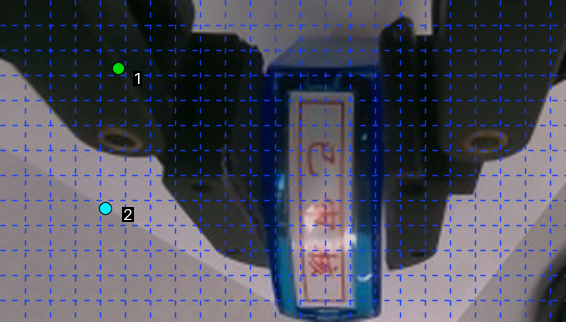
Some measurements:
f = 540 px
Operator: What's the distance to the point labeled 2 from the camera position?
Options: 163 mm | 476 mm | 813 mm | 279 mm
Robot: 163 mm
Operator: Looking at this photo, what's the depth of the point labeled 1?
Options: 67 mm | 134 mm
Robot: 67 mm
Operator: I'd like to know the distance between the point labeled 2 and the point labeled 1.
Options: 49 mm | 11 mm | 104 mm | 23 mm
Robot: 104 mm
